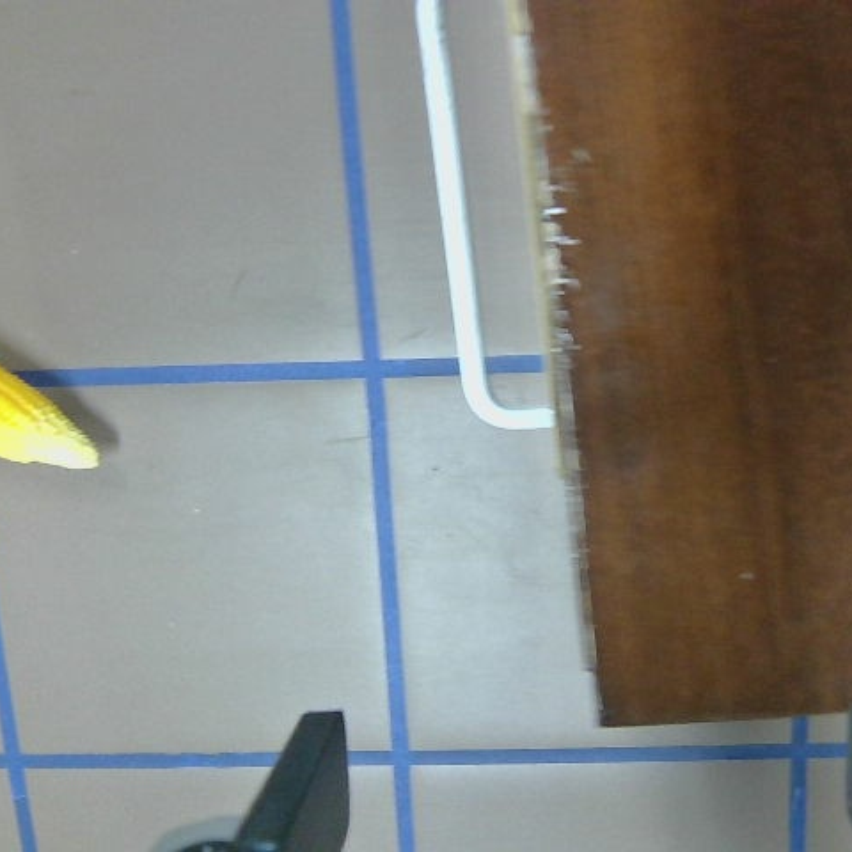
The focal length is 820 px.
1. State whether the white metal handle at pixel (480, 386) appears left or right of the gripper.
Left.
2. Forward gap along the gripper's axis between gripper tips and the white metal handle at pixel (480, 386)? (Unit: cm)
31.0 cm.
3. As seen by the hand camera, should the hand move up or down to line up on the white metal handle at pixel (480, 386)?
Up.
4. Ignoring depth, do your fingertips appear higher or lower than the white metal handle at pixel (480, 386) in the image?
Lower.
